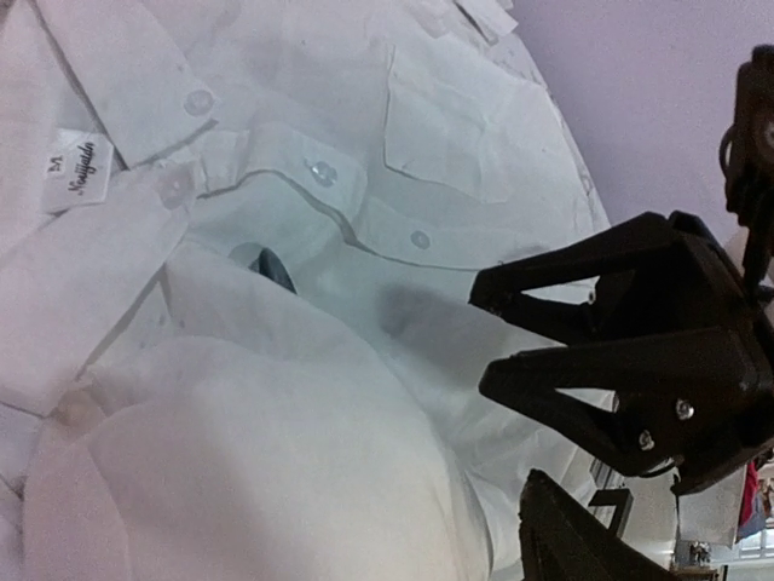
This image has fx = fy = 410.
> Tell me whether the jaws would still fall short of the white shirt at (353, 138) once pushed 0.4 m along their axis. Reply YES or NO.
NO
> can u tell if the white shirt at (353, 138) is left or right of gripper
left
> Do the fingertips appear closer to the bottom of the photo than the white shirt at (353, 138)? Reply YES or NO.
YES
